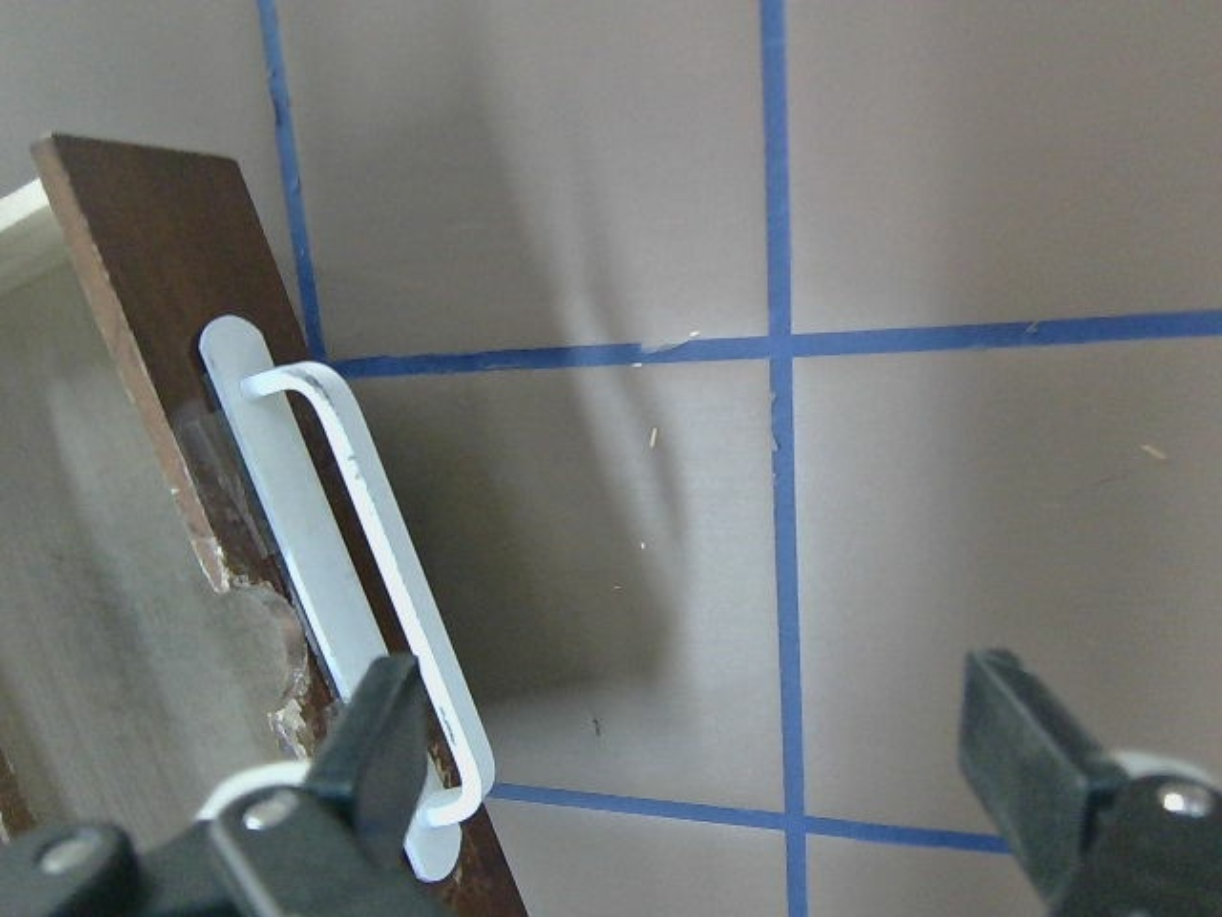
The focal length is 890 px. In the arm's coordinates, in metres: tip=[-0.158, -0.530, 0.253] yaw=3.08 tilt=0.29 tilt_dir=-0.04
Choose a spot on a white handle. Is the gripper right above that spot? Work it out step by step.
White handle: pixel (249, 383)
Spot straight below the gripper: (825, 426)
Gap right in the image ≈ -0.165 m
Gap up in the image ≈ 0.036 m
Image right, in the arm's axes = (cos(yaw), sin(yaw)) = (cos(3.08), sin(3.08)) = (-0.998, 0.062)
Image up, in the arm's axes = (-sin(yaw), cos(yaw)) = (-0.062, -0.998)
Move = gap right × image right + gap up × image up = -0.165 × (-0.998, 0.062) + 0.036 × (-0.062, -0.998) = (0.162, -0.046) m
New position = tip + move = (-0.158, -0.530) + (0.162, -0.046) = (0.004, -0.576) m
Distance to move = √(0.162² + (-0.046)²) = 0.168 m
Lined up (within 0.02 m)? 0.168 ≥ 0.02, so no
